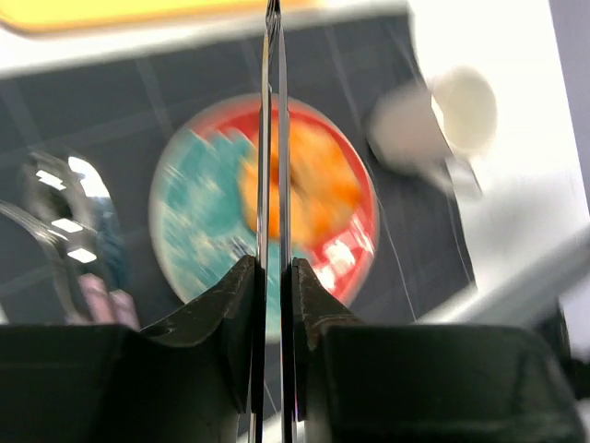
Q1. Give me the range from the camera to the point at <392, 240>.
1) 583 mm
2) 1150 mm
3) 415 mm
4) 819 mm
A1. 3

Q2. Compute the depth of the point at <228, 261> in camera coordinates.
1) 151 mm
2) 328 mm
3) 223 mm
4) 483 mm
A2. 2

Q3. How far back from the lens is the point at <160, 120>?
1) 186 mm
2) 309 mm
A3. 2

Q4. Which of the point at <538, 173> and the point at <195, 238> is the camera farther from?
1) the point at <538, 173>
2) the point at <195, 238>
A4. 1

